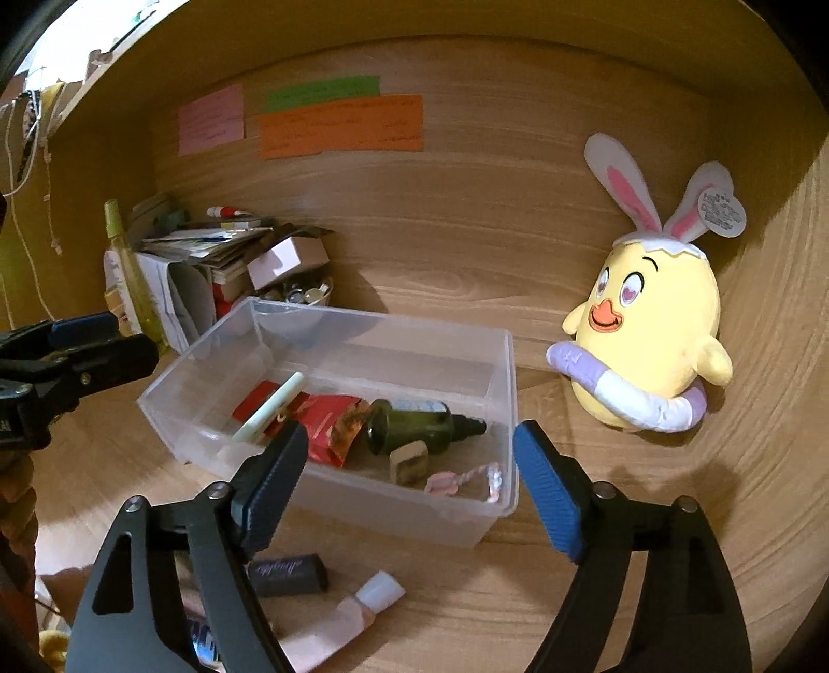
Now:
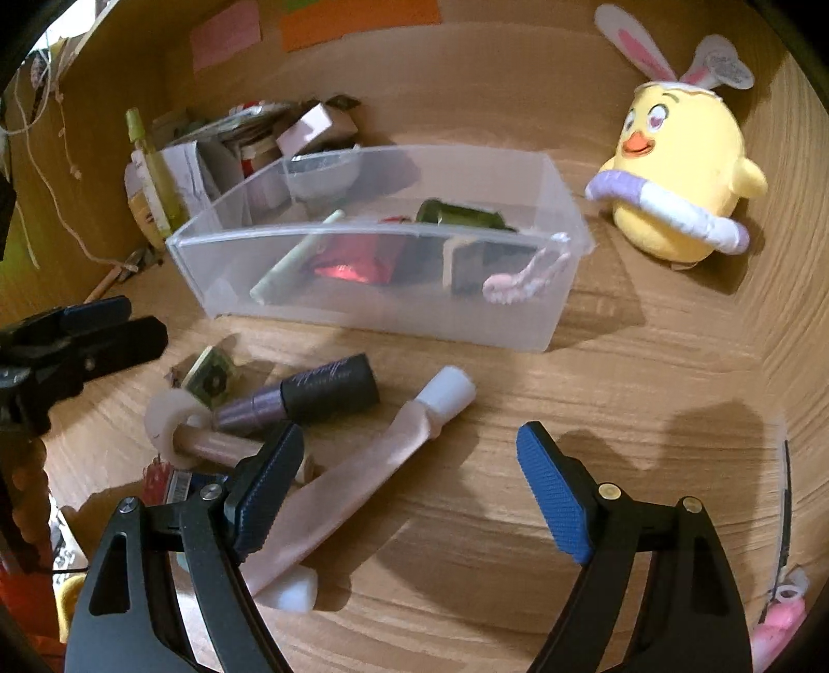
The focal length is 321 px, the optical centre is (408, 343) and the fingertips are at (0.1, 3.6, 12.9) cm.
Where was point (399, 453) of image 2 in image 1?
[341, 637]
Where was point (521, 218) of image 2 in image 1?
[468, 403]
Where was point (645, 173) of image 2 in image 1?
[607, 357]
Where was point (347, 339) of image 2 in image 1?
[301, 519]
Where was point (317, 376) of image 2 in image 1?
[278, 572]
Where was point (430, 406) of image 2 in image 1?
[365, 603]
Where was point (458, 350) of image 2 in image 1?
[397, 543]
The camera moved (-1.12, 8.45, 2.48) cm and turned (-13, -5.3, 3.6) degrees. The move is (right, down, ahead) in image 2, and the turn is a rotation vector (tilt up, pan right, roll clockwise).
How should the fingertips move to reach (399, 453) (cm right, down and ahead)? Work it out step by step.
In image 1: (341, 637)
Lens distortion: too large to triangulate
Estimated depth ≈ 12.2 cm
Right of the camera ≈ -0.4 cm
Down from the camera ≈ 4.4 cm
From the fingertips = (right, down, depth) − fingertips = (-0.4, 4.4, 12.2) − (0.1, 3.6, 12.9) = (-0.5, 0.8, -0.7) cm
If I closed now, would that point be between the fingertips? yes
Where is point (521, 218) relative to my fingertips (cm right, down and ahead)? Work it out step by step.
In image 1: (468, 403)
Lens distortion: too large to triangulate
Estimated depth ≈ 26.5 cm
Right of the camera ≈ 10.4 cm
Down from the camera ≈ -11.5 cm
From the fingertips = (right, down, depth) − fingertips = (10.4, -11.5, 26.5) − (0.1, 3.6, 12.9) = (10.3, -15.1, 13.6) cm
If I closed now, would that point be between the fingertips? no
